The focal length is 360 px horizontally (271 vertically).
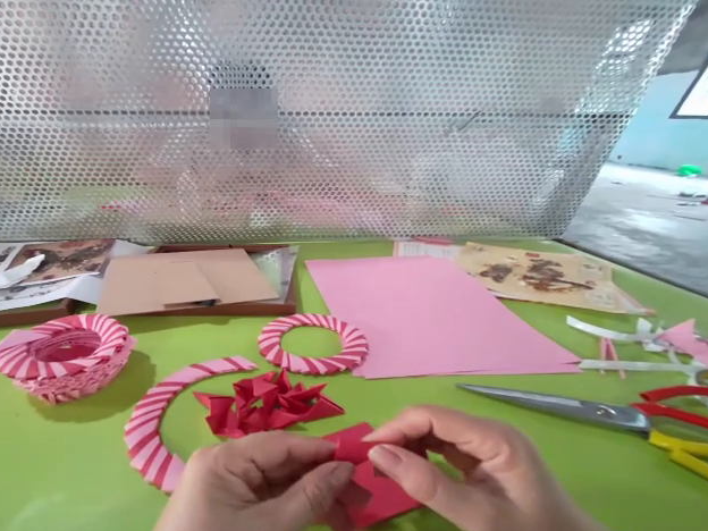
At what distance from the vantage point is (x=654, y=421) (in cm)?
32.1

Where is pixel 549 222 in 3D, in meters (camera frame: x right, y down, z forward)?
(0.348, -0.108, 0.757)

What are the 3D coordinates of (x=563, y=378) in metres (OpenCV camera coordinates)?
(0.179, 0.134, 0.371)

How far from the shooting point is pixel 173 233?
0.606 metres

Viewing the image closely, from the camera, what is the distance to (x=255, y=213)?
0.767m

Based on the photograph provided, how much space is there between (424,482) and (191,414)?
17.8cm

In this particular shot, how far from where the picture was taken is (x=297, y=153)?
3.384 ft

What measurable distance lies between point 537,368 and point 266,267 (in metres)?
0.330

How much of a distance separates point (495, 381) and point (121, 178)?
105.7cm

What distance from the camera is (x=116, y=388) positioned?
0.272 metres

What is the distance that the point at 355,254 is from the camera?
605 millimetres

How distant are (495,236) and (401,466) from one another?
0.675m

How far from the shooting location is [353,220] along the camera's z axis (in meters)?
0.803

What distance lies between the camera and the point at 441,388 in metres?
0.333

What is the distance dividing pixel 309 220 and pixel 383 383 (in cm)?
53.8

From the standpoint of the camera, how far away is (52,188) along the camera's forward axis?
0.772m

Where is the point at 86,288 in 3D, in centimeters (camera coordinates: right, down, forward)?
(-32.3, 3.8, 37.8)
